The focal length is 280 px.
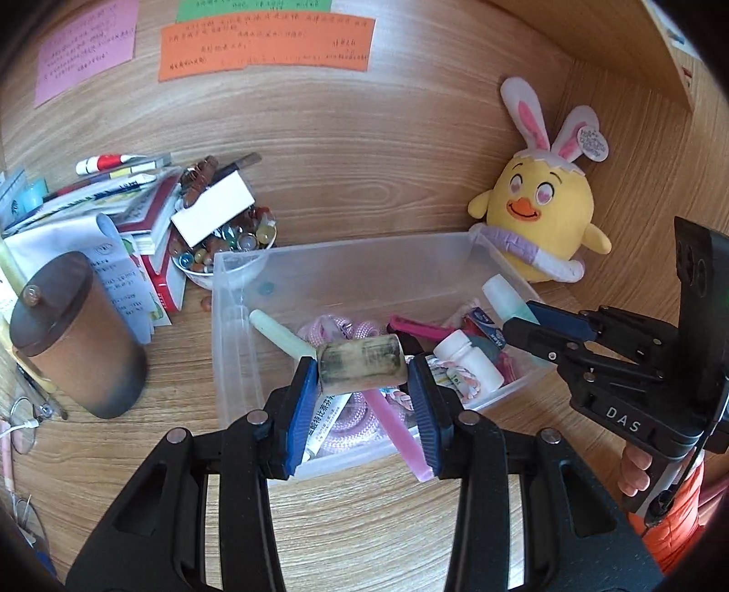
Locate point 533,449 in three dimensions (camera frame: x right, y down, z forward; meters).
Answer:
(0.051, 0.047, 0.064)

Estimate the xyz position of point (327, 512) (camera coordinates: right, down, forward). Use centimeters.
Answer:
(-2.4, 14.6, 14.4)

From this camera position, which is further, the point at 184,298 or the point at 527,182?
the point at 527,182

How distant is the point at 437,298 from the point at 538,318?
0.143 meters

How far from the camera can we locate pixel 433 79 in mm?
239

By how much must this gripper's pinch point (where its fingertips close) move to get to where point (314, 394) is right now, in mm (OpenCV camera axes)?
(-20, 7, -20)

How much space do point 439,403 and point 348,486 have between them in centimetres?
12.7

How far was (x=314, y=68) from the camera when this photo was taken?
20.2 centimetres

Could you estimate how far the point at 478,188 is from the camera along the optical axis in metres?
0.375

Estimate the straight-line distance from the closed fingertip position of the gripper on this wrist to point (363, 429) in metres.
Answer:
0.062

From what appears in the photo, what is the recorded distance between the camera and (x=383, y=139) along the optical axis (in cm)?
28.3

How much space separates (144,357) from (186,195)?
0.474 feet

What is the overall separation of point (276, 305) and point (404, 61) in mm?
286

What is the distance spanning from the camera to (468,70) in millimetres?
235

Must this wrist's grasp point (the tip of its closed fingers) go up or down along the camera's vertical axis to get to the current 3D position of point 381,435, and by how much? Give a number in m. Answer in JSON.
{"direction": "down", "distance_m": 0.056}

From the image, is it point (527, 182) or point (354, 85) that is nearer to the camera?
point (354, 85)

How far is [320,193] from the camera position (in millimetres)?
307

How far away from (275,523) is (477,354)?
179 mm

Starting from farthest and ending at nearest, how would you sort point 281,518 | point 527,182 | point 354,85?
1. point 527,182
2. point 354,85
3. point 281,518

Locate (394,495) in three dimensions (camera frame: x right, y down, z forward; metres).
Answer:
(0.021, 0.140, 0.158)

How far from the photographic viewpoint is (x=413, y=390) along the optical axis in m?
0.109

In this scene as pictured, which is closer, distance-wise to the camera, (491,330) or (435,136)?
(491,330)

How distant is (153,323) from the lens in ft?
0.708

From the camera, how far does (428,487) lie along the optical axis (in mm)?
164

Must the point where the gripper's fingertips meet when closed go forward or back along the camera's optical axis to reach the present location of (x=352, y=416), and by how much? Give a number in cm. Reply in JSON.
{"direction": "forward", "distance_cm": 4.0}

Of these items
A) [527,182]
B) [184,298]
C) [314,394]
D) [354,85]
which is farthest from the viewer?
[527,182]

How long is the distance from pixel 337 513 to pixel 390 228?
0.336 meters
